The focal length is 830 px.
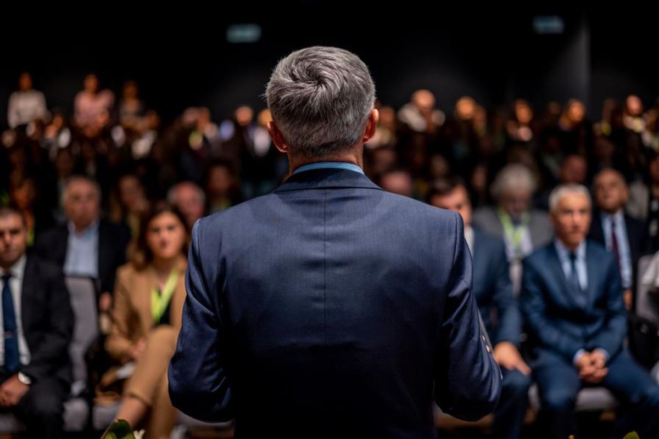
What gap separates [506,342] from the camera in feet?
12.2

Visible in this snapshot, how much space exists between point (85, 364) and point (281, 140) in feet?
8.20

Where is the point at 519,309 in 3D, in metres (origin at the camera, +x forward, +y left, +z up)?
(4.02, -0.92, -0.44)

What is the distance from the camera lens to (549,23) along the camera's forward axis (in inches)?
559

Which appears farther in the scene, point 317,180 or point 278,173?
point 278,173

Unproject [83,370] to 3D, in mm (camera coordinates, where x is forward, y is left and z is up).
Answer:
(3891, 1158, -711)

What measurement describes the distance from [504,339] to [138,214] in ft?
8.98

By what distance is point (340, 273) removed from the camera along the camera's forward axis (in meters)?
1.38

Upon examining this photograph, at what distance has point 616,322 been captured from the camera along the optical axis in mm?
3855

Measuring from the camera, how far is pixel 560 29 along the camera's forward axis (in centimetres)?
1384

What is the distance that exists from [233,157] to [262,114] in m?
1.73

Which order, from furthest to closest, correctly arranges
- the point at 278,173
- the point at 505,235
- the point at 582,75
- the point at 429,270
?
1. the point at 582,75
2. the point at 278,173
3. the point at 505,235
4. the point at 429,270

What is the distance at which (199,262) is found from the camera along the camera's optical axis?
144 cm

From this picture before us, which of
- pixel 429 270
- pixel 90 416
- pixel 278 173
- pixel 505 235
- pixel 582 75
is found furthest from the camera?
pixel 582 75

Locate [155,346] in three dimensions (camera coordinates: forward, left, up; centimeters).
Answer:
(356, 75, -55)

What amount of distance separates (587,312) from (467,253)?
264cm

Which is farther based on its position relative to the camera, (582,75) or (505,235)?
(582,75)

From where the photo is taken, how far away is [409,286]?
4.55 feet

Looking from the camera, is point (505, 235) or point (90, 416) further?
point (505, 235)

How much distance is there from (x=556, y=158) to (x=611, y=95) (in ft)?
26.2

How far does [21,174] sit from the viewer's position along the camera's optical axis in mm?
6469

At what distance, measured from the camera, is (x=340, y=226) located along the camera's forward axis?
139cm

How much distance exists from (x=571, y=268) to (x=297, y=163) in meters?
2.80
